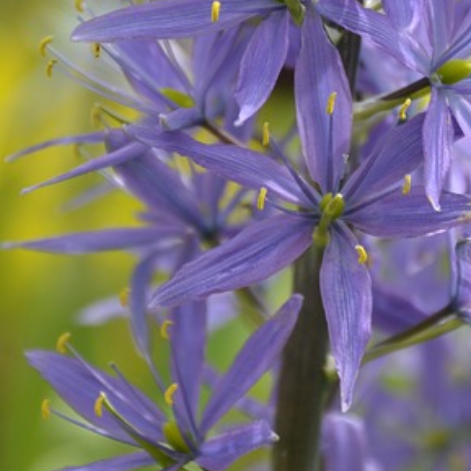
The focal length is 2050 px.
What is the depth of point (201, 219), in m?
0.382
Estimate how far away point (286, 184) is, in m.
0.351
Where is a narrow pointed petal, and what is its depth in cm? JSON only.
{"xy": [321, 105], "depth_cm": 34.5}
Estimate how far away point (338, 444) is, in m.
0.388
